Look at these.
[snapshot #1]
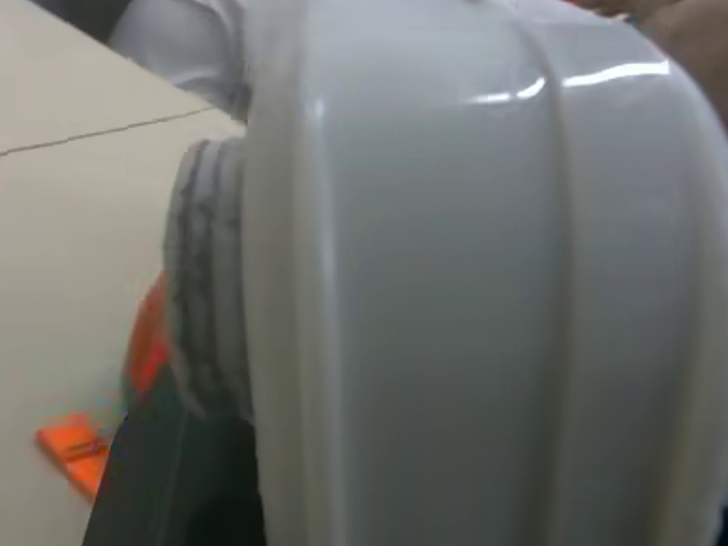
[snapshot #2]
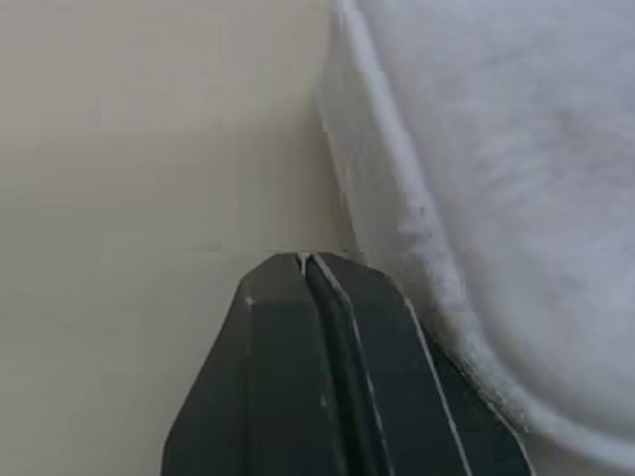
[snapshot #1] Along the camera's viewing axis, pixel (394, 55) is 6.0 centimeters out.
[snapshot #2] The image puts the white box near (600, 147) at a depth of 8.3 centimeters.
